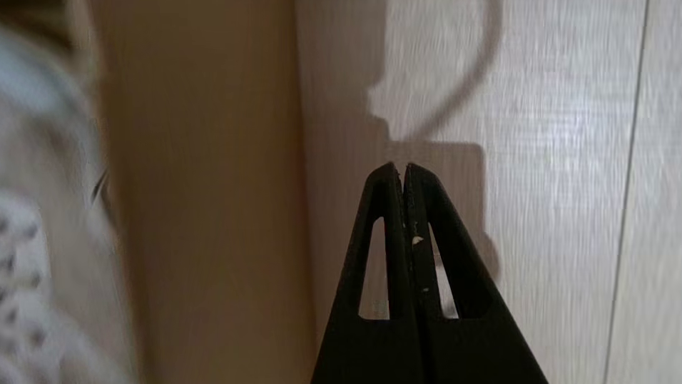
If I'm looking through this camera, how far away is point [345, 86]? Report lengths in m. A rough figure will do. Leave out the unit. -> 0.20
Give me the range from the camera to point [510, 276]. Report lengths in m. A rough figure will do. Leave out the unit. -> 0.21
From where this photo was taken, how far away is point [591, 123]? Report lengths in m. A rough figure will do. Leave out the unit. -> 0.19
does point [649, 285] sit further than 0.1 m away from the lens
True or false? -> true
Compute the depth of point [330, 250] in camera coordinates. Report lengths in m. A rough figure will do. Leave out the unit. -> 0.21
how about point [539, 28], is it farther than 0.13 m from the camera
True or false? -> true
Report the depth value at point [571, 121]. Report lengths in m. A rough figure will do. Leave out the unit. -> 0.19
